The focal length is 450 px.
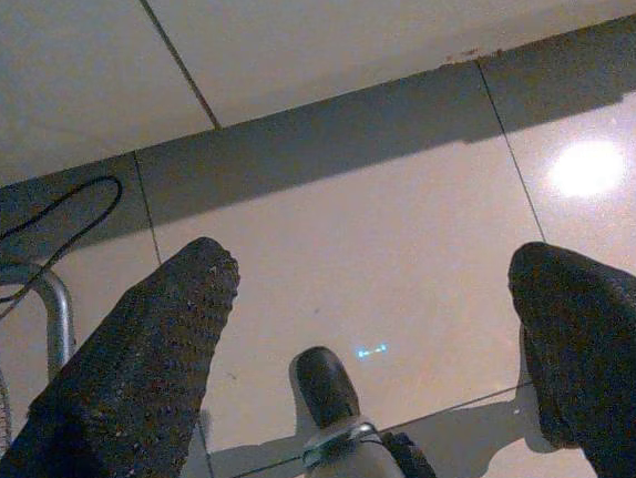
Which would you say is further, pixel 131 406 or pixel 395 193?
pixel 395 193

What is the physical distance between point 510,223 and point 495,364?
210mm

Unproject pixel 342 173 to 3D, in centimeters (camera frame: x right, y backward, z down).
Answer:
(3.8, -69.2, -10.1)

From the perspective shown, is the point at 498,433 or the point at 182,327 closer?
the point at 182,327

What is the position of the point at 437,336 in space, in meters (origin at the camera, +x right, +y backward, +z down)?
(0.173, -0.652, 0.142)

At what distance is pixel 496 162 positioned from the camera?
0.69 m

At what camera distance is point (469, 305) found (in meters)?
0.66

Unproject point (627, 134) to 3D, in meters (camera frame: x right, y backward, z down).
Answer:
(0.489, -0.685, -0.165)

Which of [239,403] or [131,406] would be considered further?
[239,403]

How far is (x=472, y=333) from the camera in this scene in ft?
2.13

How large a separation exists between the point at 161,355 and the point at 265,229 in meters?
0.62

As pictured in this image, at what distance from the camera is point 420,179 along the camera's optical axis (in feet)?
2.26

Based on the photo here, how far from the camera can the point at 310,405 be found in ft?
2.06

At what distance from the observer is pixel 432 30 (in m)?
0.53

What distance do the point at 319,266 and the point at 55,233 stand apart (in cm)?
40.2

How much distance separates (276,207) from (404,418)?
1.180 ft

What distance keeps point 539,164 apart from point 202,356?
28.12 inches

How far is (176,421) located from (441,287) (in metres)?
0.62

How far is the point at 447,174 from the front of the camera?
0.69 metres

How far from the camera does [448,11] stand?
50.0 centimetres

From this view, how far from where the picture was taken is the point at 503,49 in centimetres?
64.4
